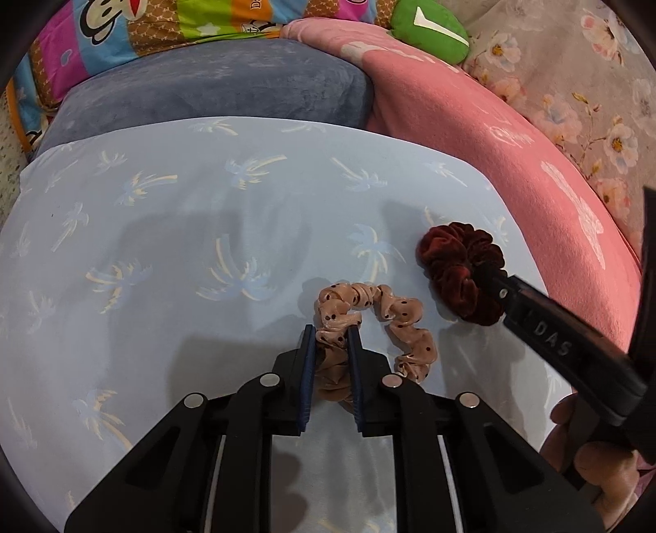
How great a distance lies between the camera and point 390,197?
0.204 metres

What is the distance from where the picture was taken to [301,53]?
0.438 m

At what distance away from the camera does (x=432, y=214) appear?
0.208 meters

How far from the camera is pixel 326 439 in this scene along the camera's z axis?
0.346ft

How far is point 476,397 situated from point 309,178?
0.595 feet

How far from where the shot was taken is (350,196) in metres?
0.192

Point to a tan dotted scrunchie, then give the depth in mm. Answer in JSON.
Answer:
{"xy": [385, 315], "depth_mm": 139}

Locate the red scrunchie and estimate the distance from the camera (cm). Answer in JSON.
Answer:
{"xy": [458, 270], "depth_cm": 14.8}

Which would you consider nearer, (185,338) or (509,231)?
(185,338)

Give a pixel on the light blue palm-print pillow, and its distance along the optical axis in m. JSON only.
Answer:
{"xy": [184, 245], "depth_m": 0.138}

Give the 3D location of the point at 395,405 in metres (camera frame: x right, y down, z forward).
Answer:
(0.019, 0.043, 0.068)

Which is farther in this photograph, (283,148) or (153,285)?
(283,148)

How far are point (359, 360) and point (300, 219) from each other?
109 mm

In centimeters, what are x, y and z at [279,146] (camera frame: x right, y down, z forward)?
(-4.9, -10.8, 20.3)

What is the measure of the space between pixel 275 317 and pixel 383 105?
52.9cm

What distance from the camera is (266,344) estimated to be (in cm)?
12.4

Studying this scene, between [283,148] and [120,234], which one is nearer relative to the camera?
[120,234]

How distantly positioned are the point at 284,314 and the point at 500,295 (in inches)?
5.00

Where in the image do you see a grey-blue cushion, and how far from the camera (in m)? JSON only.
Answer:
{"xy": [213, 85], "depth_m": 0.297}

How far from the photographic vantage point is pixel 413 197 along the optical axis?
8.35 inches

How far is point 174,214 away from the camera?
147mm
